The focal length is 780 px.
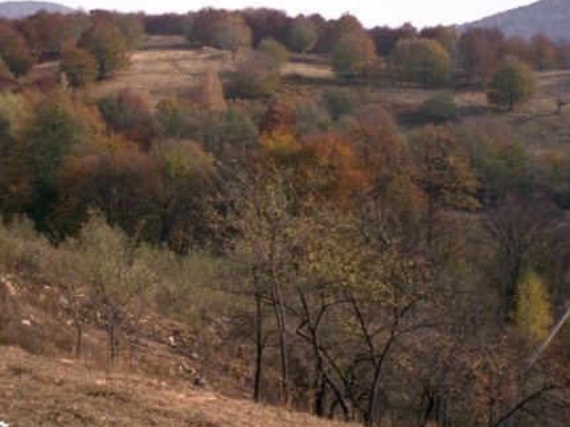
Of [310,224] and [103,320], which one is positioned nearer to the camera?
[310,224]

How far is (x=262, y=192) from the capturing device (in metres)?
13.2

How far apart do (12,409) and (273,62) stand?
7388 cm

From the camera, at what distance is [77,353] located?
14.3 m

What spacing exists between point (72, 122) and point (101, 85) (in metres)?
28.6

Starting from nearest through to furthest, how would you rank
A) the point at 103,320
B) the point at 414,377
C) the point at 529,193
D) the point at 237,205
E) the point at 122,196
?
the point at 237,205 → the point at 414,377 → the point at 103,320 → the point at 122,196 → the point at 529,193

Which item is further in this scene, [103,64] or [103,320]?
[103,64]

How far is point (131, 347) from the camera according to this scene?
63.3 feet

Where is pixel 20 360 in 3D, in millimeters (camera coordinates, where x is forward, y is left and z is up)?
(10150, 3383, -1882)

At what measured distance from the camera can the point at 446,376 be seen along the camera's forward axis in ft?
50.3

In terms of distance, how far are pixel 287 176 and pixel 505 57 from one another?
67.5m

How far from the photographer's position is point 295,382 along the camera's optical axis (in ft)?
56.4

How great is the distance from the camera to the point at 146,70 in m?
78.1

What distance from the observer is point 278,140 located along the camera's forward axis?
4610 centimetres

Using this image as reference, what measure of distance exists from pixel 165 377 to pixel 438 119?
55.8 m

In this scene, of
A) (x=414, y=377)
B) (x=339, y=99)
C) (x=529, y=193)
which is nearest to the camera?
(x=414, y=377)

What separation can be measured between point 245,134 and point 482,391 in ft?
121

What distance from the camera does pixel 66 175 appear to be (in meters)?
40.3

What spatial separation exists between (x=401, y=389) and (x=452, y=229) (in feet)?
68.2

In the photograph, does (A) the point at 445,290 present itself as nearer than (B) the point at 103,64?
Yes

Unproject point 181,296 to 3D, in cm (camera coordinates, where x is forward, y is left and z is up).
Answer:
(2323, 305, -247)

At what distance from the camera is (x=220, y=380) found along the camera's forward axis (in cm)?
1916

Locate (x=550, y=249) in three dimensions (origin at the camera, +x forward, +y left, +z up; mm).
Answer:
(37417, -13018, -1748)
